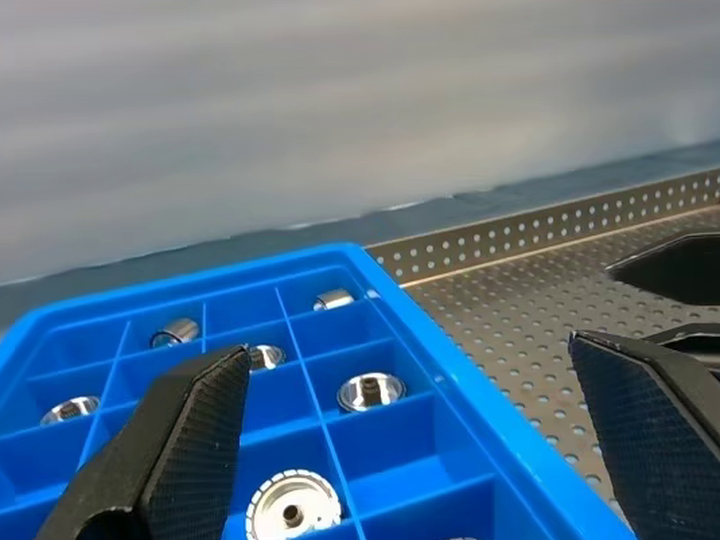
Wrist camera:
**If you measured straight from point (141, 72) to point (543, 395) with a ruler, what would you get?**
Roughly 52.2 cm

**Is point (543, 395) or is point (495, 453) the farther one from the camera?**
Point (543, 395)

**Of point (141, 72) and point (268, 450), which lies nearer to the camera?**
Point (268, 450)

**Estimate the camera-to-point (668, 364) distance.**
Roughly 7.9 cm

